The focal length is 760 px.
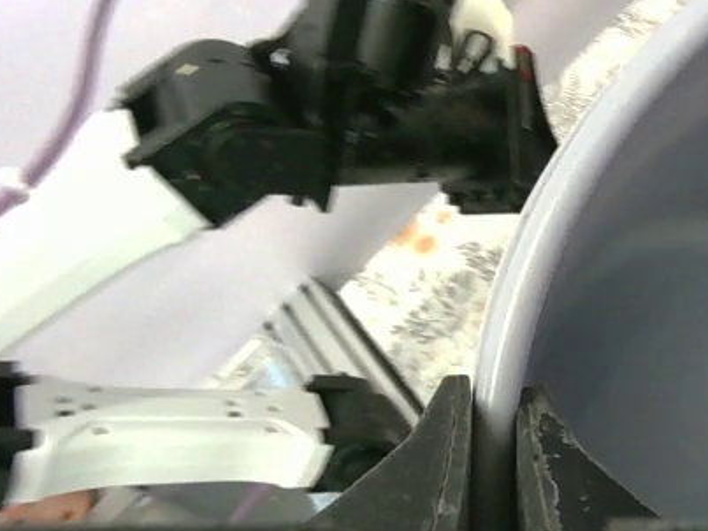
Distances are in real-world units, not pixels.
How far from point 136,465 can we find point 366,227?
464 mm

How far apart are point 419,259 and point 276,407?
0.309 meters

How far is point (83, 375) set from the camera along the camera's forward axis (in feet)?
2.809

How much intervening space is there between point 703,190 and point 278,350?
71.7 cm

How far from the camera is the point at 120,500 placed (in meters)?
0.773

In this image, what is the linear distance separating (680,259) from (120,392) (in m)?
0.402

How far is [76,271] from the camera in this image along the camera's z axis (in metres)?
0.399

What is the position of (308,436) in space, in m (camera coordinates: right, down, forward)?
(-0.030, 0.120, 0.542)

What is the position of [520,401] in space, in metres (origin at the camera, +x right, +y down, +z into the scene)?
(0.027, 0.022, 0.120)

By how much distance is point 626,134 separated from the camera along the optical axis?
12.8 cm

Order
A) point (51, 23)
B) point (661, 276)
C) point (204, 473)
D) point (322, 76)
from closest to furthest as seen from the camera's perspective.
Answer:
point (661, 276) → point (322, 76) → point (204, 473) → point (51, 23)

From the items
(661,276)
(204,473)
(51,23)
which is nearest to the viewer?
(661,276)

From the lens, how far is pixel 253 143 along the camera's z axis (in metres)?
0.372

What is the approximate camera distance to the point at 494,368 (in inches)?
4.86

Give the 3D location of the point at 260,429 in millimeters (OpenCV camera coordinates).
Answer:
(-61, 112, 532)

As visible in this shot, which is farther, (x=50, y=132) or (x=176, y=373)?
(x=176, y=373)

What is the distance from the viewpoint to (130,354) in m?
0.867

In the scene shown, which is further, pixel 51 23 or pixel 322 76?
pixel 51 23

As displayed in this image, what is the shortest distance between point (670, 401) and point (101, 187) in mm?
277

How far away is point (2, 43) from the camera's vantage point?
66.7 centimetres

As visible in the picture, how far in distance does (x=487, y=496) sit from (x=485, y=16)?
0.382 metres

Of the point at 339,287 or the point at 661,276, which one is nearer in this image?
the point at 661,276

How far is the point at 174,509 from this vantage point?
789mm
